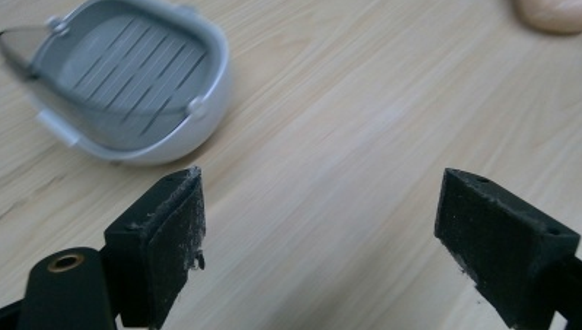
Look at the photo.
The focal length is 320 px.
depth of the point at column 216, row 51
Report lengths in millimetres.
190 millimetres.
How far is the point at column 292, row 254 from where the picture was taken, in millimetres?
161 millimetres.
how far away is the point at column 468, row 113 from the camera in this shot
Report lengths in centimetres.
20.3 centimetres.
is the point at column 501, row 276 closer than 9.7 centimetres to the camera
Yes.
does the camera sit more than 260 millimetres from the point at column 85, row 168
No.
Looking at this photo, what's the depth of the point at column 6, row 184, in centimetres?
19.2 centimetres.
